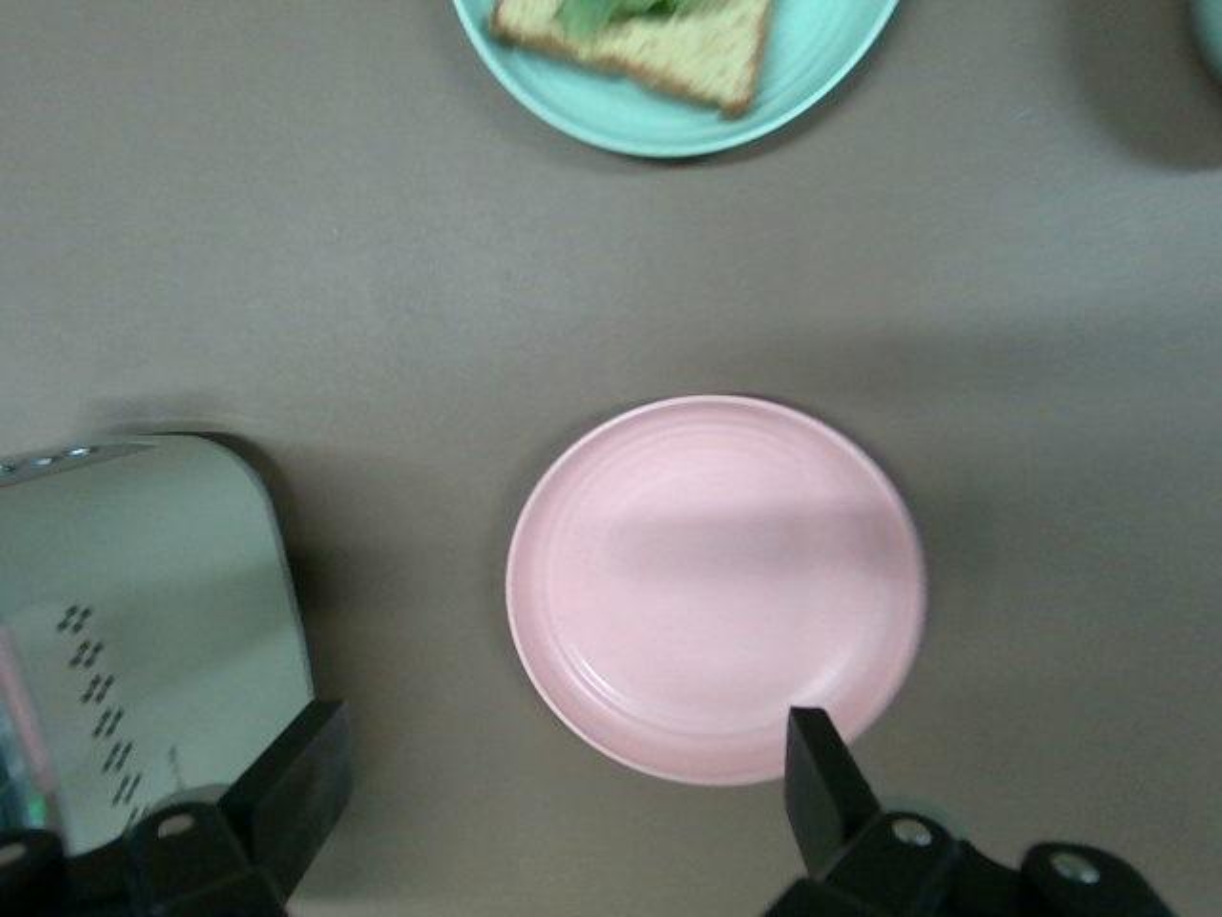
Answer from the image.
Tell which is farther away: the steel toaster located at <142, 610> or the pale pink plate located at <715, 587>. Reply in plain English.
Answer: The pale pink plate is further away.
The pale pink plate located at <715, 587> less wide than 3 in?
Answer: no
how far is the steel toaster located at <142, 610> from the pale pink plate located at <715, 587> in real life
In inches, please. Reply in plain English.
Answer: Close to 9.9 in.
